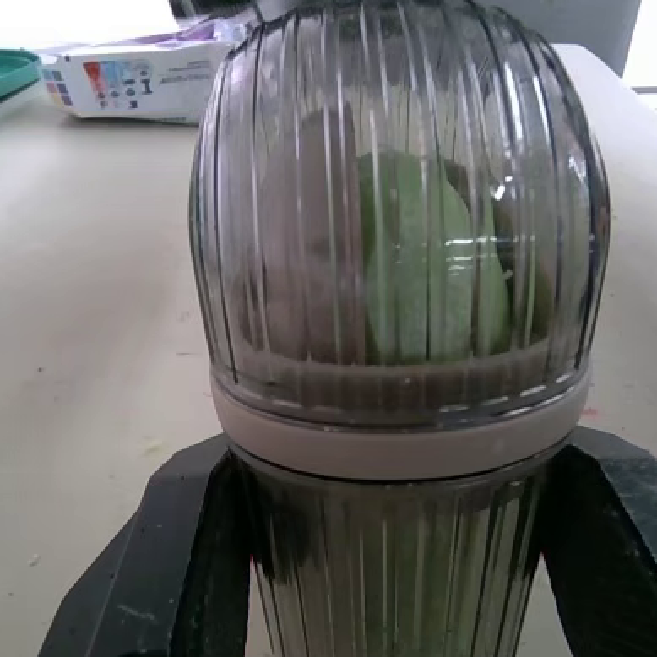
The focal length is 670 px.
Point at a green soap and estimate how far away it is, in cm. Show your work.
Pixel: (423, 272)
Opposite edges: (365, 260), (495, 253)
Apparent size = √((495 − 365)² + (260 − 253)²) = 130 px
Actual size ≈ 1.2 cm
Depth = focal length × actual size ÷ apparent size = 670 × 1.2 ÷ 130 = 6.2 cm
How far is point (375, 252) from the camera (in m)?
0.062
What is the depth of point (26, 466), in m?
0.174
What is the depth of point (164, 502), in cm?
7.0
